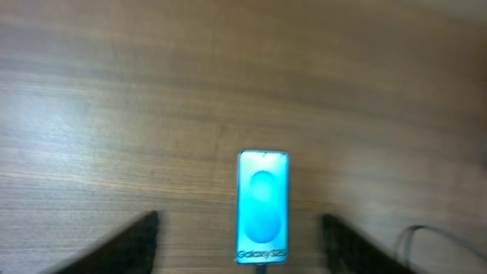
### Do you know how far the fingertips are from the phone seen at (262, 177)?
about 242 mm

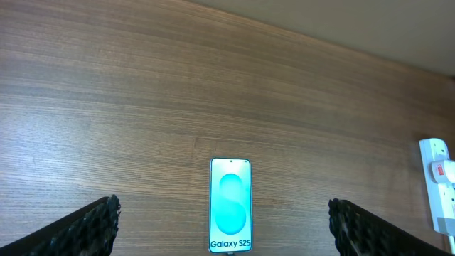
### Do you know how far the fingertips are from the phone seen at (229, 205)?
about 290 mm

